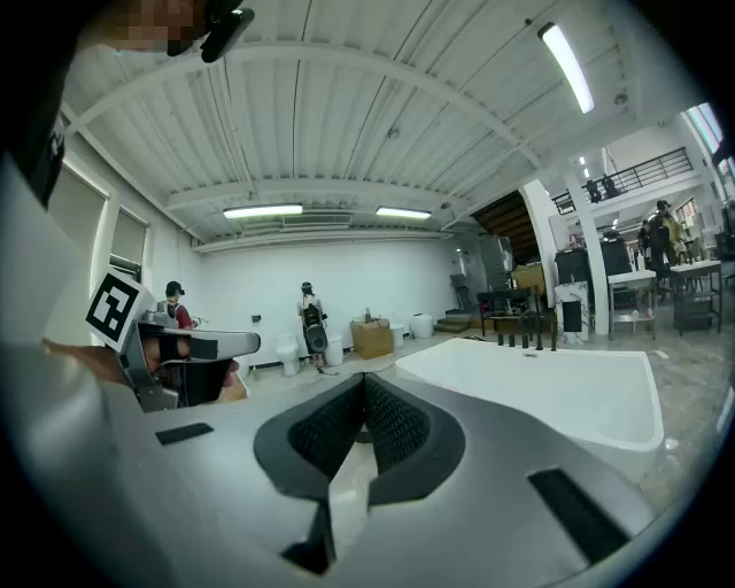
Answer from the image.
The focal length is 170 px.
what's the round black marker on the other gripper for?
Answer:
The marker on the other gripper is square, not round, and it's black and white.
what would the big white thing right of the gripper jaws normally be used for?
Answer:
taking a bath
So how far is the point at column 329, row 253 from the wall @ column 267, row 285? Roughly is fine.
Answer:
Around 1.5 m, point to point.
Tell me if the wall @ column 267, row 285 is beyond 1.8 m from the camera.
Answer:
yep
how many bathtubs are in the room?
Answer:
There is one bathtub.
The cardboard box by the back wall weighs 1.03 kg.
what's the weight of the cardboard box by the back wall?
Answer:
1.03 kg
